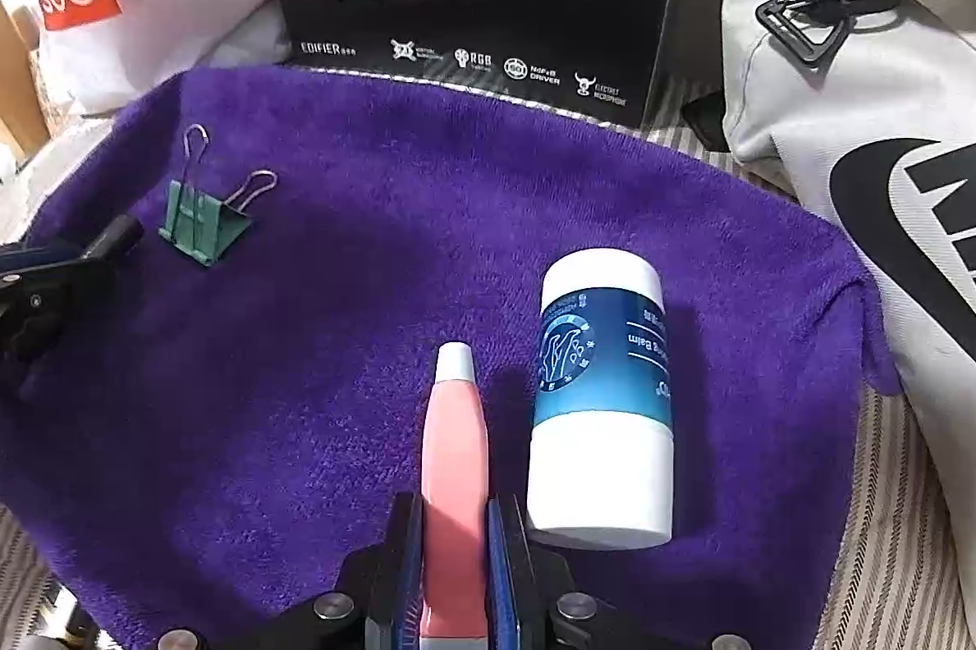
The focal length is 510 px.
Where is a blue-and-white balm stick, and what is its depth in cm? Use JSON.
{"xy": [602, 397], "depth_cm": 11.0}
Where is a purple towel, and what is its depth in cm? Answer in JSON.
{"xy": [323, 356], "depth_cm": 15.9}
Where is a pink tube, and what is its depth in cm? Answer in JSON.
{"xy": [455, 446], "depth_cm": 12.2}
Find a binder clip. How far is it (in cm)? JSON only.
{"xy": [203, 225], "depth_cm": 17.5}
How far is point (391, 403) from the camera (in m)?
0.151
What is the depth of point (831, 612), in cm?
11.4
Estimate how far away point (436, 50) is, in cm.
21.6
